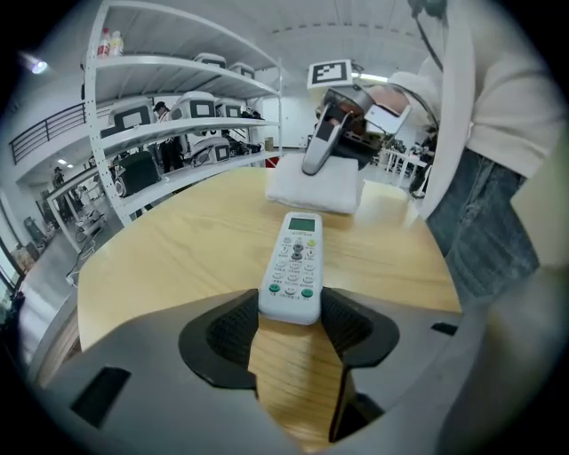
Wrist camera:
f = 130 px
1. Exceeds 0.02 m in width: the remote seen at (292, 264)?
yes
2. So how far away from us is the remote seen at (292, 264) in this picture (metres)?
0.106 m
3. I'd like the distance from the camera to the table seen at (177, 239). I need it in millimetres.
170 mm
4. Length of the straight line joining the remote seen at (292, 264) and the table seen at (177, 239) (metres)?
0.184 m
